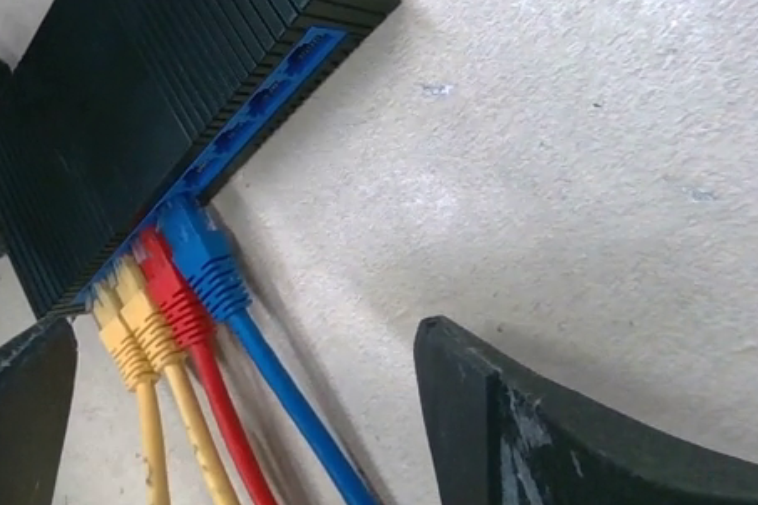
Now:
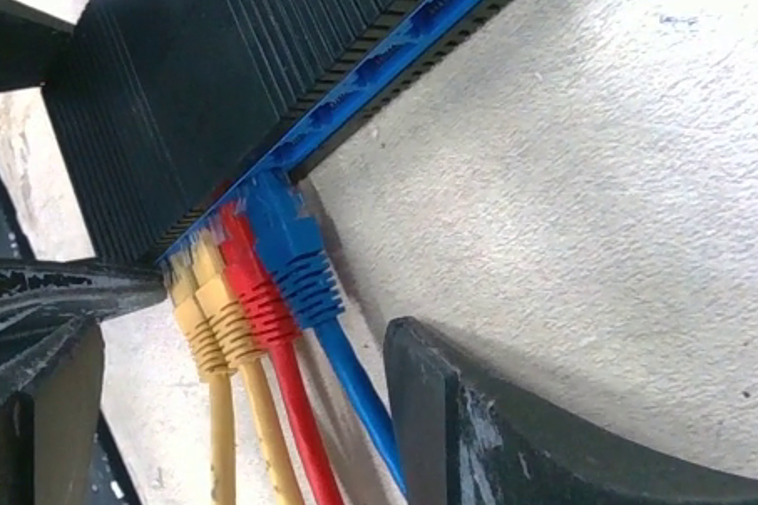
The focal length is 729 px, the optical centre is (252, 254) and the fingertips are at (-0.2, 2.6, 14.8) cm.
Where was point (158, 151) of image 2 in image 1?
[85, 183]
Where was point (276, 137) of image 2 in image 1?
[188, 162]
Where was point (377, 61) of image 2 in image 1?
[264, 94]
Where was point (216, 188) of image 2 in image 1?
[136, 213]
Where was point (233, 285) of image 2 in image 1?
[154, 296]
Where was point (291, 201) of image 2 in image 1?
[202, 218]
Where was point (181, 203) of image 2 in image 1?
[105, 231]
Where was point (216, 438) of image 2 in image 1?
[150, 438]
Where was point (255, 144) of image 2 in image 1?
[169, 169]
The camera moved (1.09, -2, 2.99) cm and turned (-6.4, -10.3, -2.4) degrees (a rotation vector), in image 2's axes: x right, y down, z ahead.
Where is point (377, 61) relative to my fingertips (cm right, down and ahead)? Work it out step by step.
In image 1: (264, 94)
Lens distortion: small
With the camera's turn undone = (264, 94) rotated by (6.4, 10.3, 2.4) degrees = (408, 5)
Shift in y = 5 - 61 = -56 px
Pixels from centre = 5 - 254 = -249 px
Depth = (focal length × move down - pixels from centre × move ahead) / shift = (729 × (-2) - (-249) × 2.99) / (-56) = (-1458 - (-744.51)) / (-56) = -713.49 / (-56) = 12.7 cm
Right of the camera = (x - centre x) × depth / focal length = (377 - 252) × 12.7 / 729 = 2.2 cm
Down from the camera = (y - centre y) × depth / focal length = (61 - 254) × 12.7 / 729 = -3.4 cm
Offset = (right, down, depth) - fingertips = (2.2, -3.4, 12.7) - (-0.2, 2.6, 14.8) = (2.4, -6.0, -2.1) cm
Would the fingertips close on that exact spot? no
